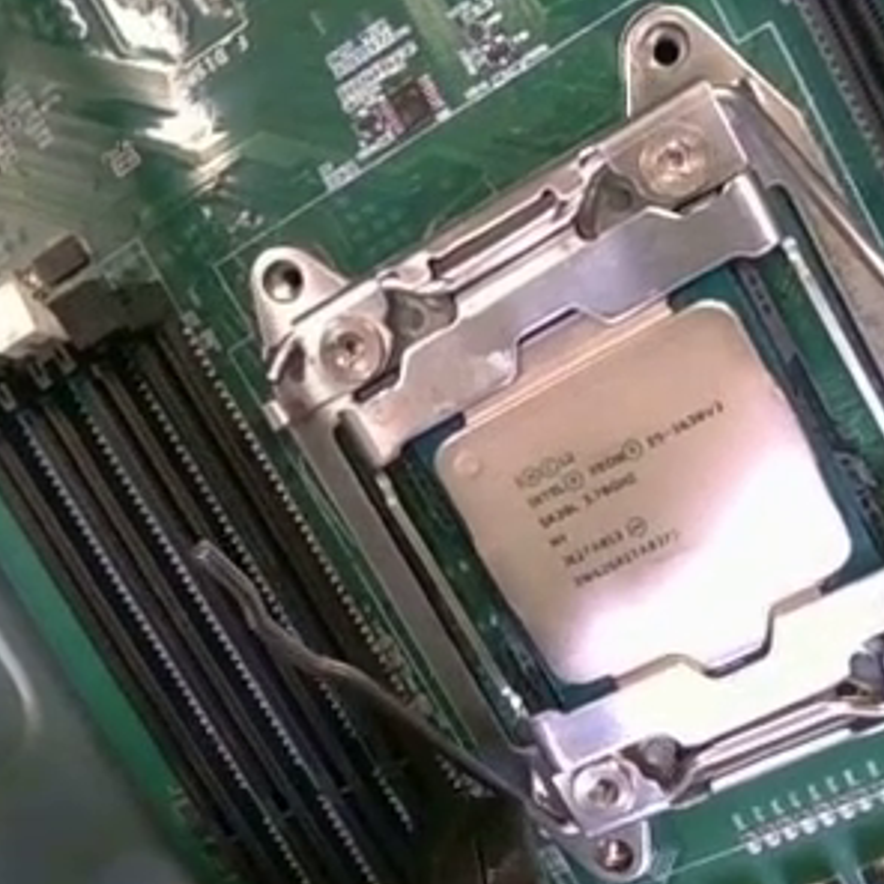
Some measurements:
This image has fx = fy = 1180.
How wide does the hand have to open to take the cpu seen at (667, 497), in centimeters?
Approximately 4.4 cm
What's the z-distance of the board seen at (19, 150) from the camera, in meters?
Approximately 0.165 m
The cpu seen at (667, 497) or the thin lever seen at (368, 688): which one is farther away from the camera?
The thin lever
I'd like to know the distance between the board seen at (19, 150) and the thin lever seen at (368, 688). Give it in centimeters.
Approximately 9.1 cm
